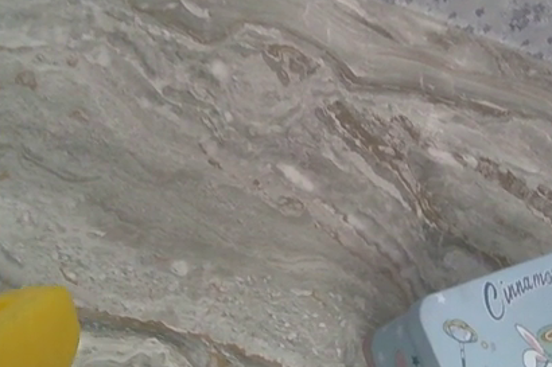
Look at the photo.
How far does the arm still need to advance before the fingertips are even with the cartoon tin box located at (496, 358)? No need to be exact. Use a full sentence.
Projected onto the approach axis, the distance from the fingertips to the cartoon tin box located at (496, 358) comes to 14 centimetres.
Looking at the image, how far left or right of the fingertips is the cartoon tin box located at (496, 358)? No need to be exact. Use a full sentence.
Laterally, the cartoon tin box located at (496, 358) lies away from the gripper tips by 9 centimetres right.
